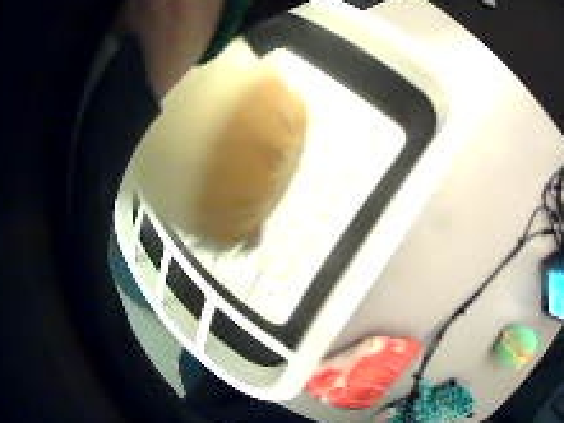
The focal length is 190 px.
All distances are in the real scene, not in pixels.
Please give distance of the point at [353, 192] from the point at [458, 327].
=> Approx. 27.1 cm.
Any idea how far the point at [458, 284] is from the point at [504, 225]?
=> Approx. 11.7 cm.
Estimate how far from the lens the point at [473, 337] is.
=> Approx. 17.6 cm.
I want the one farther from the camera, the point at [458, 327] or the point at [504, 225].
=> The point at [458, 327].
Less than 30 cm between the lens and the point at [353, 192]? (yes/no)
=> Yes.
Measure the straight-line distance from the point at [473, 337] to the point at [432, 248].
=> Approx. 19.2 cm.
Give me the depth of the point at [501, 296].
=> Approx. 15.8 cm.
